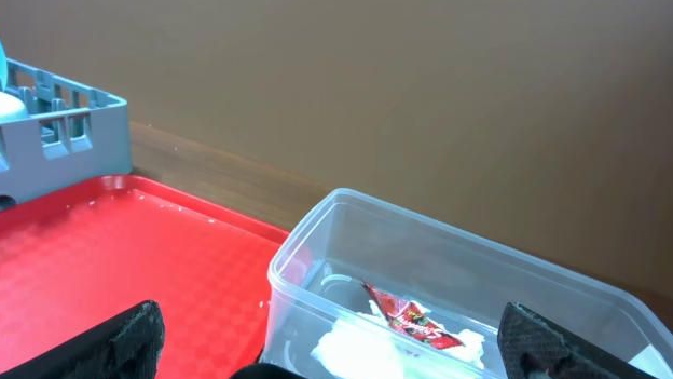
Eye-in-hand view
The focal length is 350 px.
What distance is point (622, 125) from the camera at? Use millimetres. Number only.
=> 502
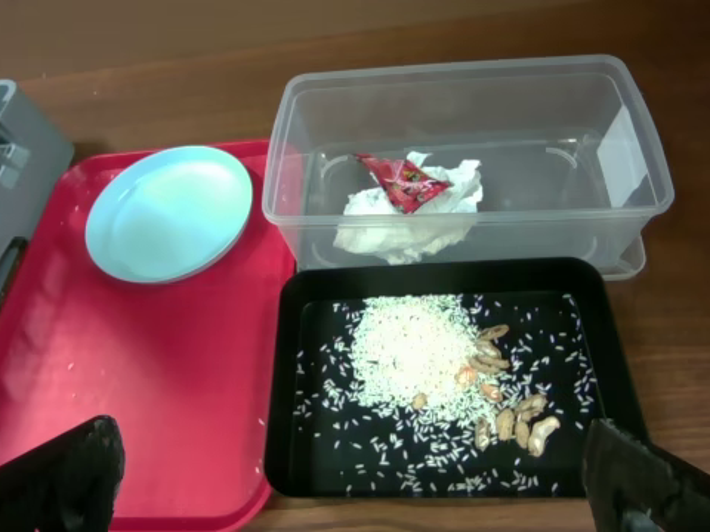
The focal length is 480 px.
What distance is point (238, 427) from the camera at? Use millimetres. Number only.
=> 400
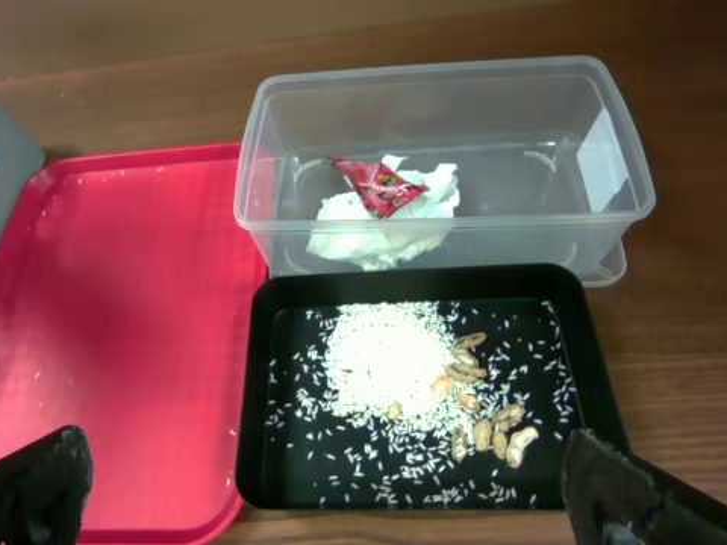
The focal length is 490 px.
What distance is point (500, 394) from the camera at? Use millimetres. Number only.
=> 398
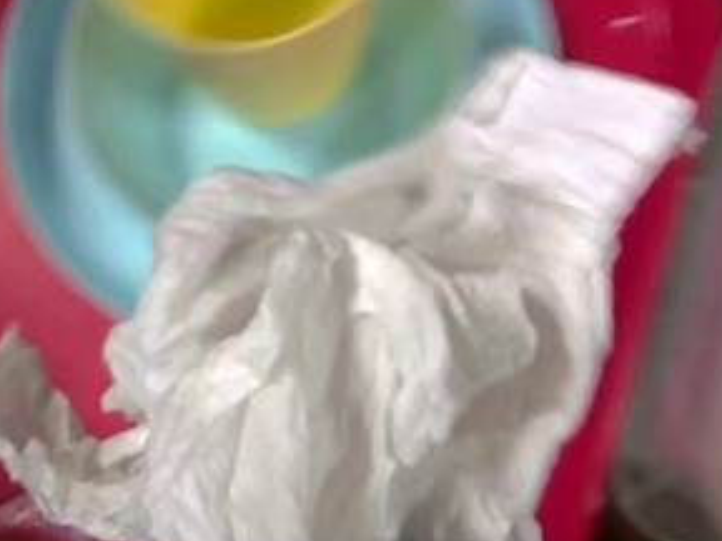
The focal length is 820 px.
What distance is point (432, 38) from the camera at? Use millimetres. Number only.
=> 276
